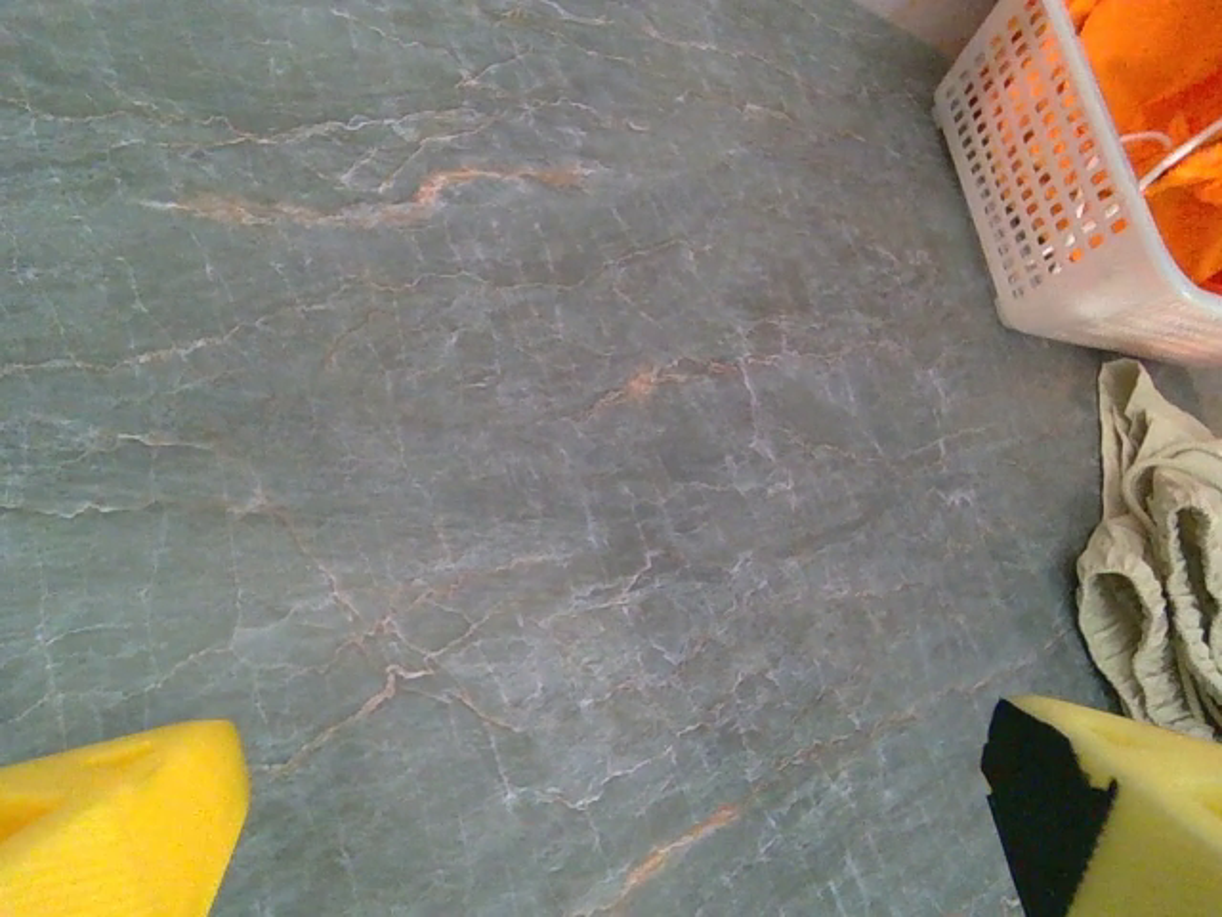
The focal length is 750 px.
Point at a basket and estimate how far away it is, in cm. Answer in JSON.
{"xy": [1083, 272], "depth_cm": 42.3}
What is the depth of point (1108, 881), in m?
0.072
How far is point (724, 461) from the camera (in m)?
0.324
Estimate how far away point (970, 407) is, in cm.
43.6
